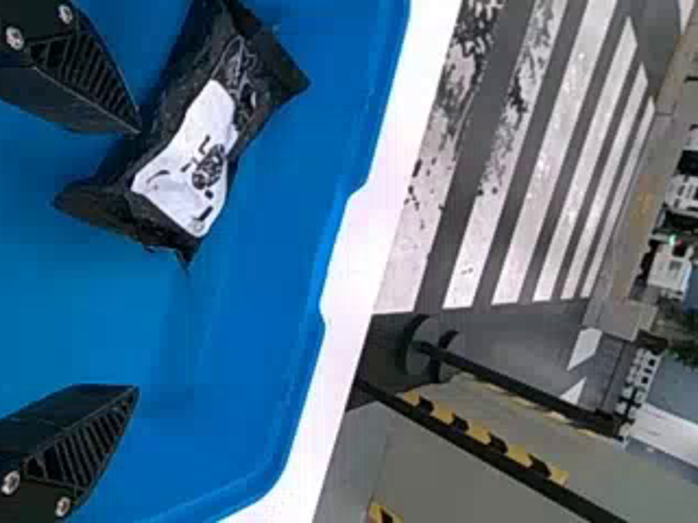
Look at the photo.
how far between the point at (x=461, y=480) and the point at (x=90, y=258)
Report lengths in m. Format: JSON

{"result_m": 2.361}

What's the spatial distance between the point at (x=210, y=236) and the point at (x=94, y=184) in m? Format: JSON

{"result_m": 0.078}

I'd like to know the distance between the point at (x=171, y=332) and the point at (x=284, y=129). Report lengths in m. Format: JSON

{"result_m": 0.146}

Would you say the point at (x=487, y=83) lies more than 1m from where the camera is? Format: JSON

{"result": true}

Is the point at (x=210, y=236) at less than 0.56m from the camera? Format: JSON

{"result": true}

